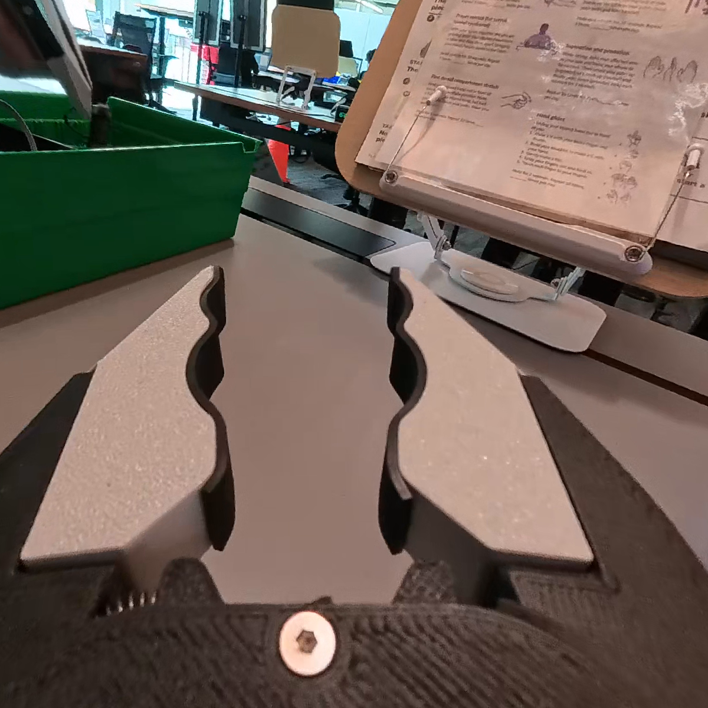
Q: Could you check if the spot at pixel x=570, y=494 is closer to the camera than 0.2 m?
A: yes
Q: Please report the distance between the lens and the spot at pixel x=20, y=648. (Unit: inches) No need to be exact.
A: about 2 in
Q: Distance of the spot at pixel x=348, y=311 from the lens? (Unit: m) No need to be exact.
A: about 0.41 m
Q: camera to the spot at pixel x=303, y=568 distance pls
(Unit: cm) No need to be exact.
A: about 20 cm
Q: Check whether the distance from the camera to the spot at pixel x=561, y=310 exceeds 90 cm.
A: no
